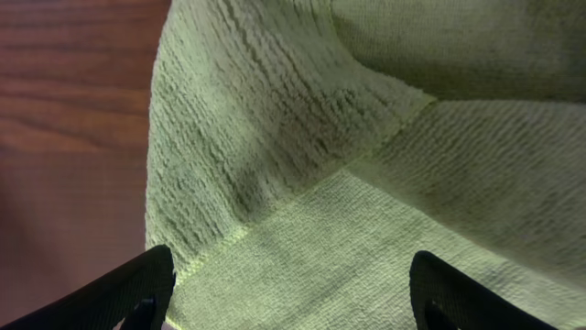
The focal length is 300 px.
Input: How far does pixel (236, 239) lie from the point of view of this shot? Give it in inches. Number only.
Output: 6
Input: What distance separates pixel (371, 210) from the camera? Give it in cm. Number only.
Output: 13
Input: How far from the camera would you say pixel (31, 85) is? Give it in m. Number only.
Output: 0.18
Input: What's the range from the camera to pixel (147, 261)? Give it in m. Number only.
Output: 0.08
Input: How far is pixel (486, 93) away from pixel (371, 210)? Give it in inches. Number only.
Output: 3
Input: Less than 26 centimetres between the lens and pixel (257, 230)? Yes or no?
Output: yes
